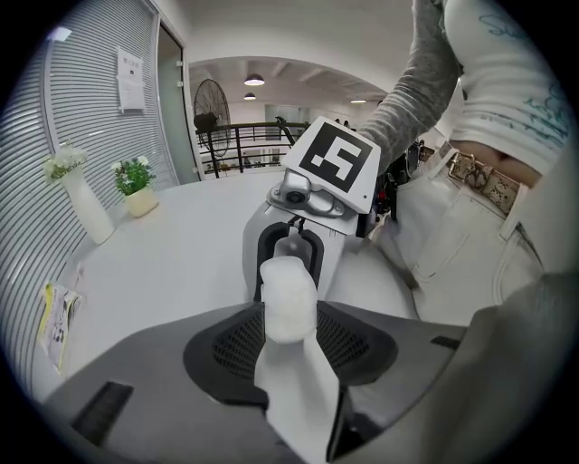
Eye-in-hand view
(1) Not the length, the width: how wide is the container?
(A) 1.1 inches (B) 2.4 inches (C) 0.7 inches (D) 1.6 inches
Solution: D
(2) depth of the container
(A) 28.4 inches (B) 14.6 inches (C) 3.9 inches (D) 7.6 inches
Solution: C
